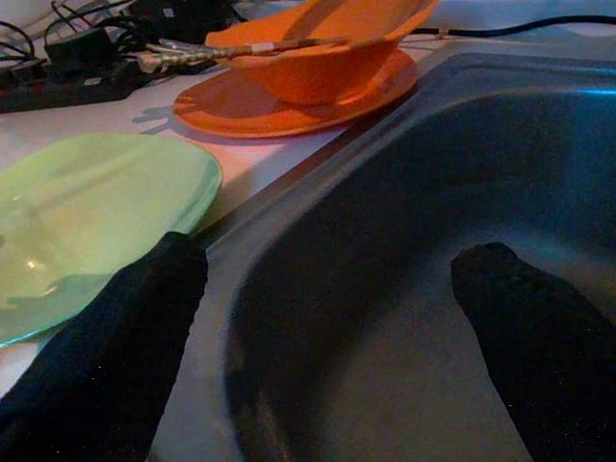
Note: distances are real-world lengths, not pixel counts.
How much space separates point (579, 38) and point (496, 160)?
131 millimetres

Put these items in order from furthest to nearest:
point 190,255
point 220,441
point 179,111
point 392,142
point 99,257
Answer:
point 179,111
point 392,142
point 99,257
point 220,441
point 190,255

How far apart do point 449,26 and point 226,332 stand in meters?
0.408

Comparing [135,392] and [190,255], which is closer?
[135,392]

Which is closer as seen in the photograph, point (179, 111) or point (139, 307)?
point (139, 307)

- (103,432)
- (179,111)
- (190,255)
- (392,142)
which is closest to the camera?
(103,432)

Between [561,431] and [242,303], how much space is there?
5.98 inches

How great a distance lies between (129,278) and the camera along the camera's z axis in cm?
7.4

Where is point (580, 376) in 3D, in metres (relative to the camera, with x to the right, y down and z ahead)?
(0.044, 0.024, 0.062)

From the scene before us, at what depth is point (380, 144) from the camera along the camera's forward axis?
28.9 centimetres

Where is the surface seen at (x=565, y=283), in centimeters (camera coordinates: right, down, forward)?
(5.1, 1.1, 7.6)

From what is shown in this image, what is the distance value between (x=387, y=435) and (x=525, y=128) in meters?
0.271

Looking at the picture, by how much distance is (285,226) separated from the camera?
9.25 inches

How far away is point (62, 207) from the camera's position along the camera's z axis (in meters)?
0.285

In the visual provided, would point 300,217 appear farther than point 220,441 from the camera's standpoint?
Yes

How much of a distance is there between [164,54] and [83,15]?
545 mm

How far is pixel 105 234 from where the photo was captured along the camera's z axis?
24.5 cm

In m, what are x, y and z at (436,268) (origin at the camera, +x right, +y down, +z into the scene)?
(0.125, 0.039, 0.375)

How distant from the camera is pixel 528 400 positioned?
0.072 m

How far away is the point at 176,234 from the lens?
92mm

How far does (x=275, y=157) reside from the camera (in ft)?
0.955

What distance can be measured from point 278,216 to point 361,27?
24.3 centimetres

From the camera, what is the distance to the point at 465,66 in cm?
35.3
